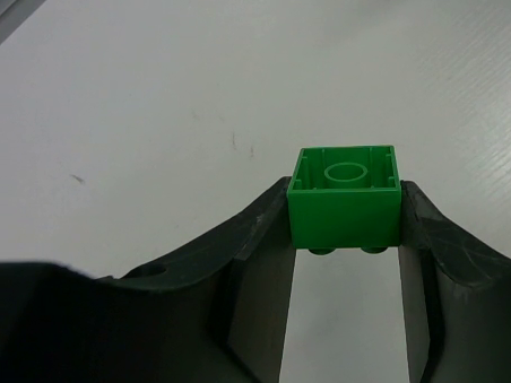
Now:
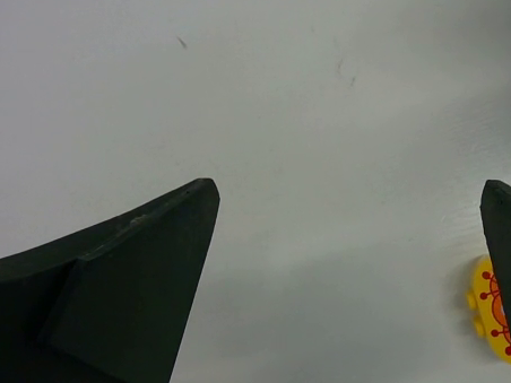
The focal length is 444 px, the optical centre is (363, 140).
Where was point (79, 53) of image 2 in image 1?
out of view
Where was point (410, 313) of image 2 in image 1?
[394, 368]
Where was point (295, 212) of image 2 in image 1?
hidden
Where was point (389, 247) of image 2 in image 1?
[349, 309]
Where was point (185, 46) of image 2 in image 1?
[80, 180]
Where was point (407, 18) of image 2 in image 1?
[280, 65]
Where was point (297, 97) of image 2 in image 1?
[205, 190]
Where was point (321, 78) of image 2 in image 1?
[220, 161]
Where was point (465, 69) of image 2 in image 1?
[355, 95]
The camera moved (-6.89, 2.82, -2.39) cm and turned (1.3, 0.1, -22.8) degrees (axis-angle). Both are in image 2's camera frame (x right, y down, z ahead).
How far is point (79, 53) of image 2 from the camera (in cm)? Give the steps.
In image 1: out of view, so can't triangulate
Estimated depth ≈ 37.4 cm
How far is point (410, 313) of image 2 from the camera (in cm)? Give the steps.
In image 1: (394, 368)
Lens distortion: small
Corrected for the turn = (394, 368) rotated by (-1.3, -0.1, 22.8) degrees = (300, 375)
Shift in x = 300 - 410 = -110 px
Pixels from centre = 300 - 363 = -63 px
Depth = (focal length · move right - pixels from centre · move ahead) / shift = (444 · (-6.89) - (-63) · (-2.39)) / (-110) = (-3059.16 - 150.57) / (-110) = -3209.73 / (-110) = 29.2 cm
